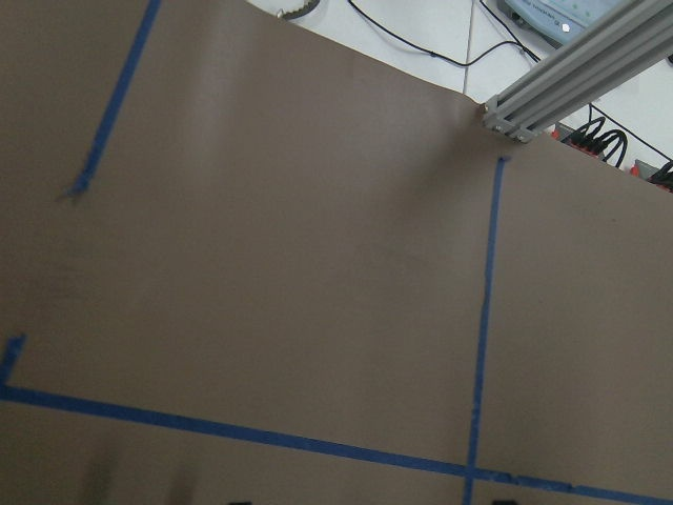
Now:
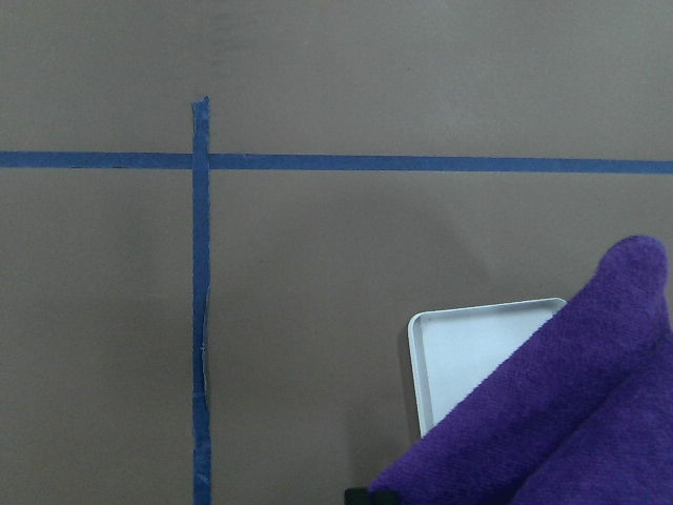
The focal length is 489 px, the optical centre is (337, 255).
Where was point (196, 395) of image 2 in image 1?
out of view
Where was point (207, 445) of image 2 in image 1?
out of view
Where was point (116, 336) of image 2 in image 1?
out of view
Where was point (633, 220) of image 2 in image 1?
out of view
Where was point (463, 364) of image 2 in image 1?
out of view
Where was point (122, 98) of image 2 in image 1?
out of view
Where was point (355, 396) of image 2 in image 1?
out of view
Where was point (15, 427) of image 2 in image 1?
out of view
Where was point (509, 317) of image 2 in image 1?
out of view
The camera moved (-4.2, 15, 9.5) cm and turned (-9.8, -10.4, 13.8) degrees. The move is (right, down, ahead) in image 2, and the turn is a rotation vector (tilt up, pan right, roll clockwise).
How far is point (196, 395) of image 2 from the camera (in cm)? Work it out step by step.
Match in image 1: out of view, so can't triangulate
Depth ≈ 27.8 cm
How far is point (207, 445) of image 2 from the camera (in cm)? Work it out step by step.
Match in image 1: out of view, so can't triangulate
Depth ≈ 27.5 cm
